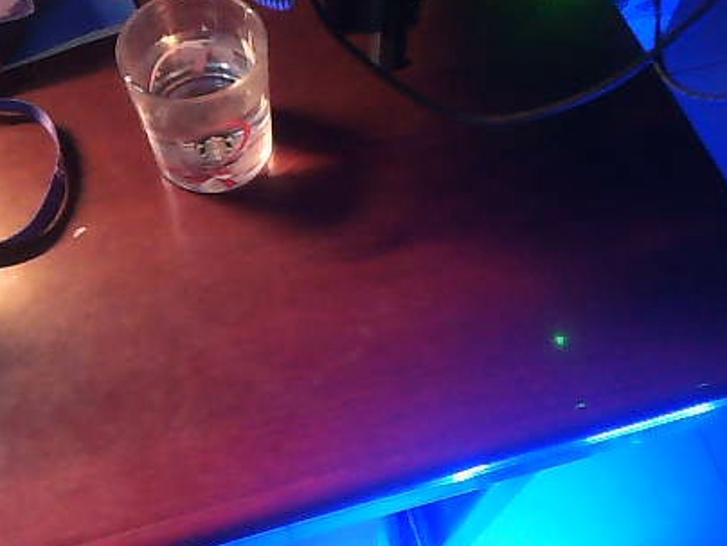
far object pixel (562,530) vs pixel (540,40): pixel (562,530)
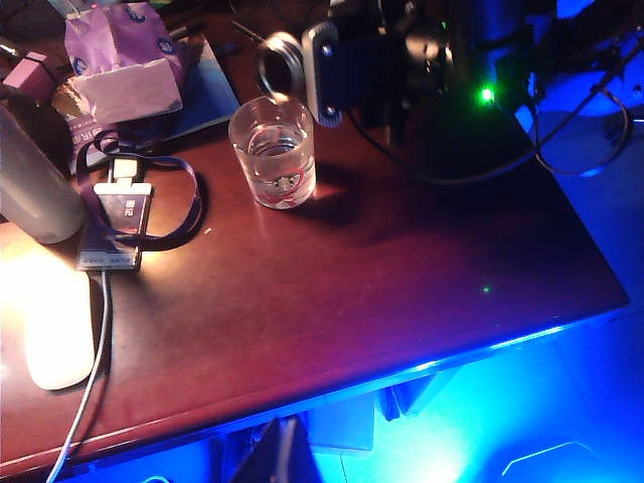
far object pixel (179,190) vs pixel (575,64): pixel (179,190)
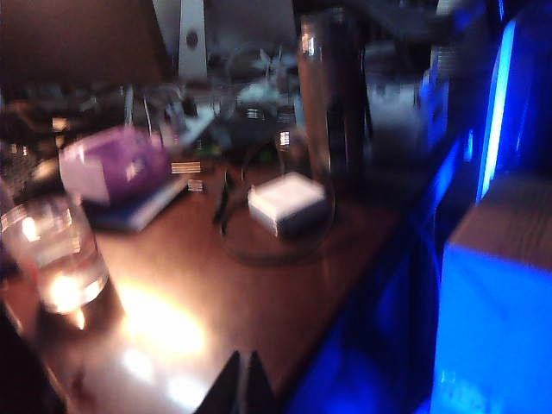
far object pixel (474,164) vs pixel (47,134): pixel (47,134)
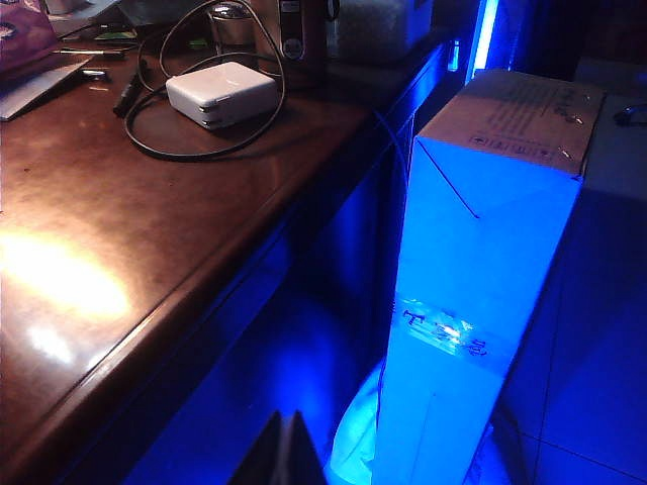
far object pixel (26,64) vs pixel (78,165): pixel (26,64)
